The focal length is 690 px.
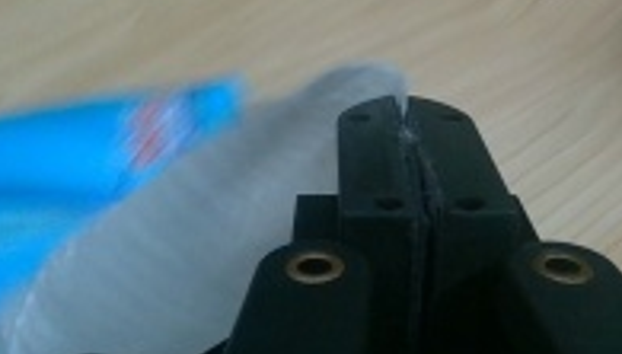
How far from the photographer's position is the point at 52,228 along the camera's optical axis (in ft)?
0.570

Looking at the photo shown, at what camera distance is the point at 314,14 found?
12.05 inches

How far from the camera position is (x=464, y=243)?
0.078 metres

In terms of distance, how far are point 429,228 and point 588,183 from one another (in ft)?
0.624

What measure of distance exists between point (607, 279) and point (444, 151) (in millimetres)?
30

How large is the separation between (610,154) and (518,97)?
0.042m

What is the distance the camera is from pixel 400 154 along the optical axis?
95 millimetres

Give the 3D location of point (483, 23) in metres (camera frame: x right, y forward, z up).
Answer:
(0.076, 0.297, 0.067)

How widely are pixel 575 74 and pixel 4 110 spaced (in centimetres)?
23.5

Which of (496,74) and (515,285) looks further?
(496,74)

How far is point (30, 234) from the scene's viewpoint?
173mm

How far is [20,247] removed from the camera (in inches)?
6.70

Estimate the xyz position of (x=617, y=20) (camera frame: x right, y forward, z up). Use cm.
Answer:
(13.5, 29.5, 6.9)

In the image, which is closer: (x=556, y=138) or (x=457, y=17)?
(x=556, y=138)

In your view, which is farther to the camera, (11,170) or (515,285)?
(11,170)

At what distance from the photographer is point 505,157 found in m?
0.259

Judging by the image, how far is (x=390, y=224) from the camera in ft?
0.261
